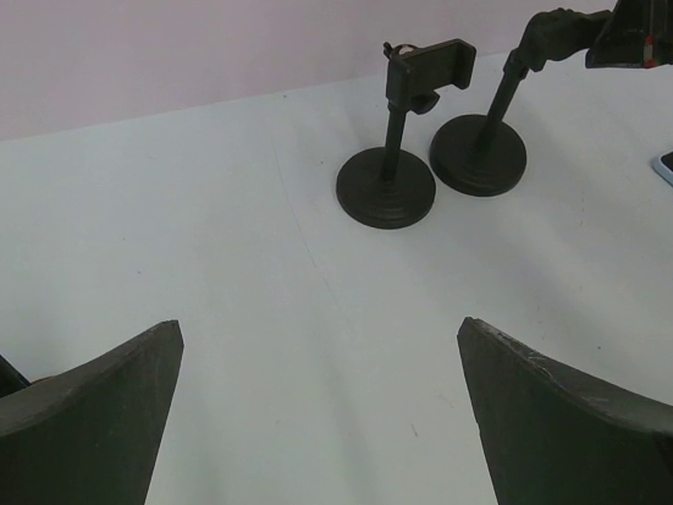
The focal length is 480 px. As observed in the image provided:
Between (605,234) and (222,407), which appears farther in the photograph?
(605,234)

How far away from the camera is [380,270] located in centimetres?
49.2

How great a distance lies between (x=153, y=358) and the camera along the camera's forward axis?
12.6cm

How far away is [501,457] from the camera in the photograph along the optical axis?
115mm

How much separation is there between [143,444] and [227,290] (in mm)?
360

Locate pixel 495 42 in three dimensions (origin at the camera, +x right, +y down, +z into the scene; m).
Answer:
(0.224, -0.297, 0.683)

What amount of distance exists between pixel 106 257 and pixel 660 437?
0.513m

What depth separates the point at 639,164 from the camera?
584mm

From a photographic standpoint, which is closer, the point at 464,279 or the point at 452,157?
the point at 464,279

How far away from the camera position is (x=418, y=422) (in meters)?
0.407

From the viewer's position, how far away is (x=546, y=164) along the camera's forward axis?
581 millimetres

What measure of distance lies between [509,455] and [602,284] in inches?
17.52

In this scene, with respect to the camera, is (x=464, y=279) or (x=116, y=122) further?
(x=116, y=122)

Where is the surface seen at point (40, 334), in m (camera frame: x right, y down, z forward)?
(-0.281, 0.078, 0.441)

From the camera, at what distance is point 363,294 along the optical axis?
0.475m

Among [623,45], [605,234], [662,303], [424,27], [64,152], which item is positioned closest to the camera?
[623,45]

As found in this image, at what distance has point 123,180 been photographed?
54.9 centimetres

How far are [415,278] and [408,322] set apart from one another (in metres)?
0.051

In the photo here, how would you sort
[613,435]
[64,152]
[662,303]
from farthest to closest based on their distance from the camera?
[64,152] > [662,303] > [613,435]

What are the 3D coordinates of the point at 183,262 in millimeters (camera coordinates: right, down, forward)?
(-158, 10, 490)

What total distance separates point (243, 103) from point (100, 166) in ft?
0.641

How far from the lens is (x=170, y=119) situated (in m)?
0.607

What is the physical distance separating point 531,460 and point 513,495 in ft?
0.054
